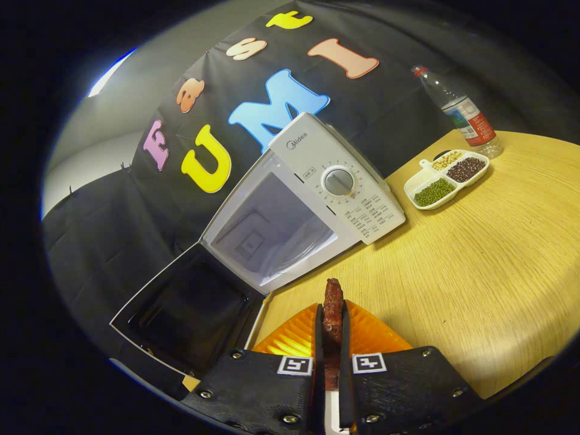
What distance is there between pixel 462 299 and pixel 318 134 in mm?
265

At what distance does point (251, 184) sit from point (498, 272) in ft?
1.09

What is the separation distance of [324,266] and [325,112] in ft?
1.88

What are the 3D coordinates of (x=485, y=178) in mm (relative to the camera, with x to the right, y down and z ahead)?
(268, -71, 171)

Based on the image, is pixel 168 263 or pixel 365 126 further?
pixel 168 263

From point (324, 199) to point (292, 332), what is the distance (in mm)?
216

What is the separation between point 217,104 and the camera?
0.72 meters

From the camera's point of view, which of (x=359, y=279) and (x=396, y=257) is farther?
(x=359, y=279)

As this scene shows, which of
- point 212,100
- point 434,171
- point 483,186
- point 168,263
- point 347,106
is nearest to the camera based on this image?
point 483,186

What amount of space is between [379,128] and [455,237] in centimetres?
54.6

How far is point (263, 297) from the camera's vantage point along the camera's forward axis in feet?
1.46

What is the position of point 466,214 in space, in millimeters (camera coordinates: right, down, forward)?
(208, -8, 168)

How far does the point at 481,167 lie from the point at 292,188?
11.54 inches

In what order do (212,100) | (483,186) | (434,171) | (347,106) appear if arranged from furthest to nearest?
(212,100) > (347,106) > (434,171) > (483,186)

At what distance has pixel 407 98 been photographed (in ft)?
1.52

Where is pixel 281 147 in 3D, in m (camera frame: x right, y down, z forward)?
(-0.016, -0.109, 0.256)

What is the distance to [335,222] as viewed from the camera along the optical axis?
291 millimetres

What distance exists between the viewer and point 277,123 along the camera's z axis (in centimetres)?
66.4

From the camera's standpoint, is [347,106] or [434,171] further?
[347,106]

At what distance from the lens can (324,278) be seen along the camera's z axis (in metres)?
0.34

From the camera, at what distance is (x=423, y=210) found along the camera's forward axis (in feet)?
0.83

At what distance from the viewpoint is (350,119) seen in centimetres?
57.1

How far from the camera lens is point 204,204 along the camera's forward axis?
3.055ft
